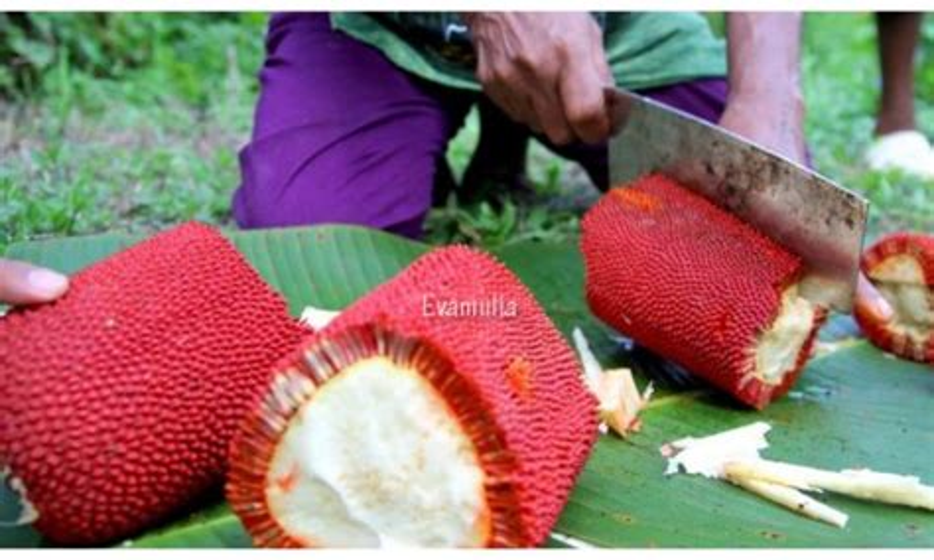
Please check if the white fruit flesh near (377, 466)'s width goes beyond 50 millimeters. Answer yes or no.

yes

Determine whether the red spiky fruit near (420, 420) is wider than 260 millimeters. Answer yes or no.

no

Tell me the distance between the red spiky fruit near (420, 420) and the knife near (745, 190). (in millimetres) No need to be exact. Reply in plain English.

Straight-line distance, the red spiky fruit near (420, 420) to the knife near (745, 190): 394 millimeters.

